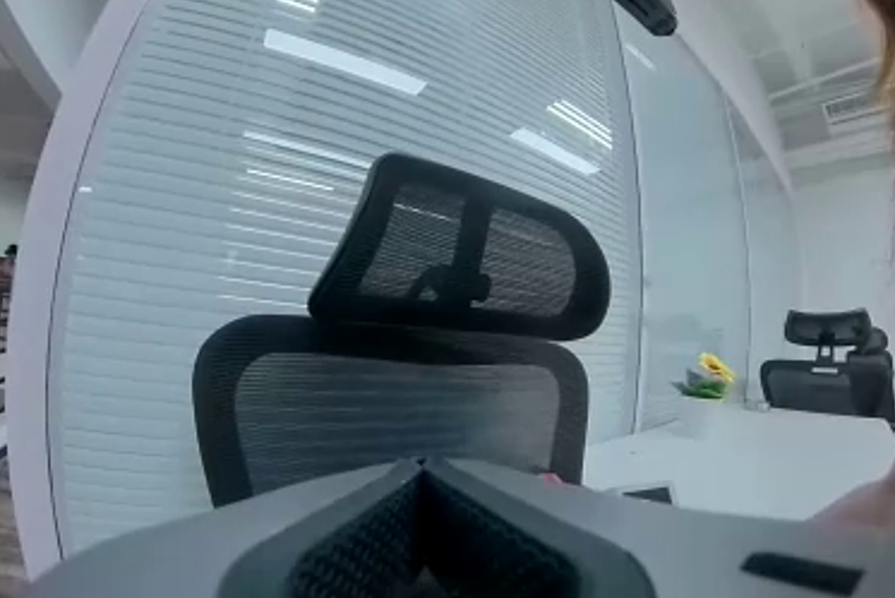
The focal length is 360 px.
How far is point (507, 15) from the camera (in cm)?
67.9
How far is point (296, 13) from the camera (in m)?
0.46
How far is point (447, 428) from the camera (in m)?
0.43
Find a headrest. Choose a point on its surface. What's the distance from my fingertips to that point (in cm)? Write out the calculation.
Where the fingertips would meet: pixel (439, 437), depth ≈ 11.0 cm
Headrest: pixel (440, 246), depth ≈ 35.4 cm
Forward = object depth − fingertip depth = 35.4 − 11.0 = 24.4 cm
Right of the fingertips ≈ 1.7 cm
Down from the fingertips ≈ -7.8 cm
Distance = √(forward² + right² + down²) = √(24.4² + 1.7² + (-7.8)²) = 25.7 cm
